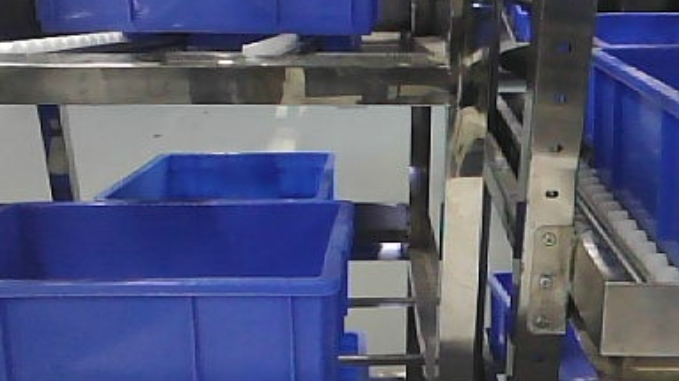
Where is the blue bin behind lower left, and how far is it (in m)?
(215, 174), 1.615 m
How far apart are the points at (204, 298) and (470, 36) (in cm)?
36.8
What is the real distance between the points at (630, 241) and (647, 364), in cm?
18.0
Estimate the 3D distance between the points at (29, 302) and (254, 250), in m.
0.363
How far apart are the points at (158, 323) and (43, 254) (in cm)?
42.5
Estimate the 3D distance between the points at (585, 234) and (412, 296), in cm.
57.4
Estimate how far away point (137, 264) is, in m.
1.207
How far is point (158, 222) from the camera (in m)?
1.198
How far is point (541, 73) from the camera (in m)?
0.804
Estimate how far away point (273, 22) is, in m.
1.170
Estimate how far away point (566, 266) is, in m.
0.893
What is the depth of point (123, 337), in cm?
89.3
